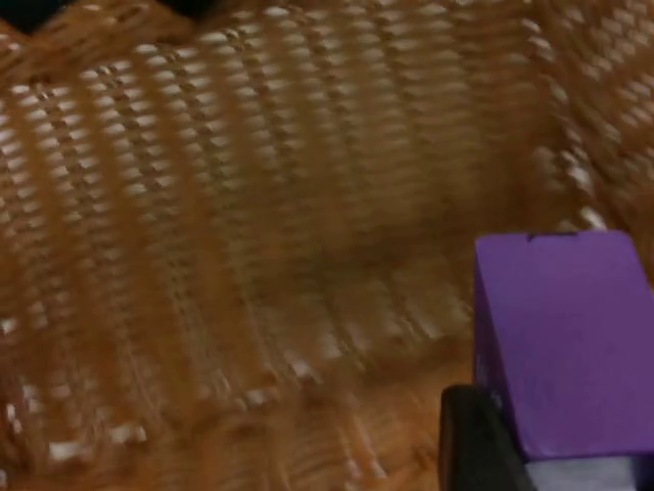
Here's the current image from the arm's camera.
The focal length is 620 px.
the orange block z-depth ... Not in frame
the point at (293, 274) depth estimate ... 23.7 cm
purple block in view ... Yes
